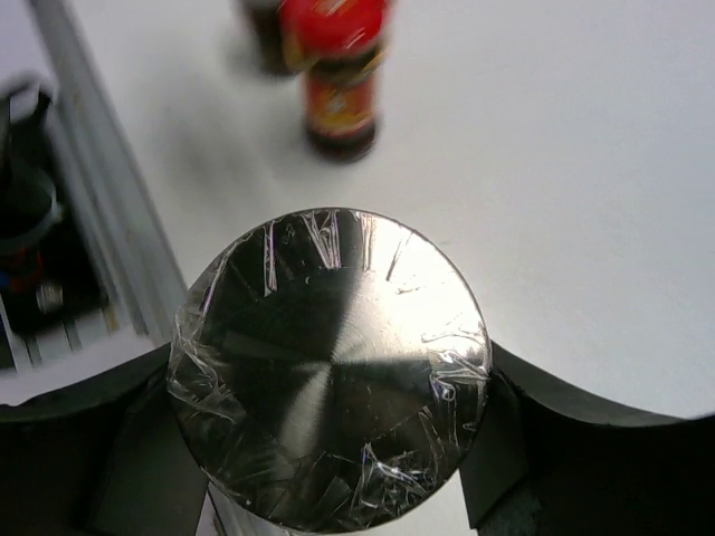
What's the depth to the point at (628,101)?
410 millimeters.
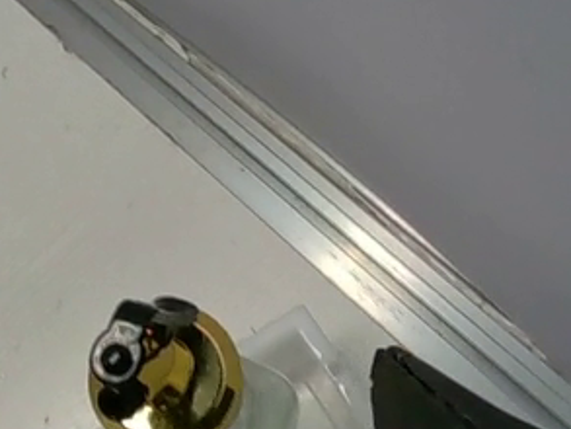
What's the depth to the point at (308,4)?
415 millimeters.
